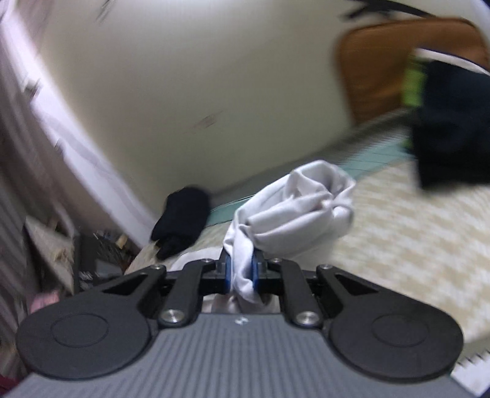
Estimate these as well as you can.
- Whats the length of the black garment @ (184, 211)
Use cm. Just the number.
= 21.3
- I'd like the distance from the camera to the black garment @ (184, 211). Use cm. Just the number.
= 56.1
